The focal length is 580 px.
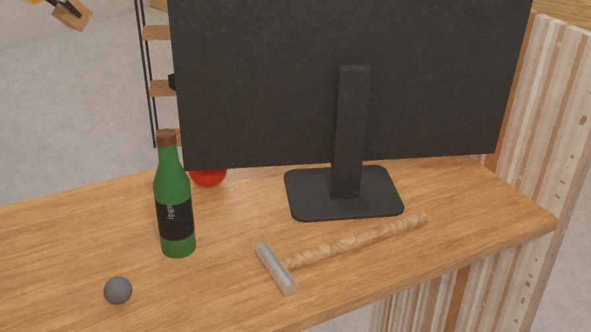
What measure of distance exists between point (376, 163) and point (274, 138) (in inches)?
11.59

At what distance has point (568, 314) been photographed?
2034 millimetres

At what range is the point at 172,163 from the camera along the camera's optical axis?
898 millimetres

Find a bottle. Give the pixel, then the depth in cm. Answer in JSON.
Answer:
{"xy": [173, 199], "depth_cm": 91.7}

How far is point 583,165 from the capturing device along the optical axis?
1.023 metres

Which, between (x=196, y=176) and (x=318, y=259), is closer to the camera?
(x=318, y=259)

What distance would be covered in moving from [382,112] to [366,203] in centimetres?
18.1

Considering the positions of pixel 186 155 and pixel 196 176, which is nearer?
pixel 186 155

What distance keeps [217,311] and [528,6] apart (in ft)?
2.376

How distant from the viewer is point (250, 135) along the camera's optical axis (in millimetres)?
1046

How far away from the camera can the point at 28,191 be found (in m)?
2.571

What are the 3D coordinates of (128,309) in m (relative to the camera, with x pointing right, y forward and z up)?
(-0.257, 0.887, -0.222)

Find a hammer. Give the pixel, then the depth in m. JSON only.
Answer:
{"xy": [330, 250], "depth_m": 0.979}

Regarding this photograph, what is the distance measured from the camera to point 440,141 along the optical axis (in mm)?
1113

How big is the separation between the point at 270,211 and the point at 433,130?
1.136 ft

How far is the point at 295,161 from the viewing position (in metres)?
1.091

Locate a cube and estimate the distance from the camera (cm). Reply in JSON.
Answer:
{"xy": [72, 18], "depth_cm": 87.2}

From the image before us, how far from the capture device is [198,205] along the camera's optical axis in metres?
1.110

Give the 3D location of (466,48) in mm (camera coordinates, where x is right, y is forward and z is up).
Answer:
(300, 1010, 207)

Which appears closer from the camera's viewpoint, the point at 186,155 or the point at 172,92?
the point at 186,155

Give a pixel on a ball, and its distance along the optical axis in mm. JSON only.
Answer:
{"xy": [117, 290], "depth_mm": 872}
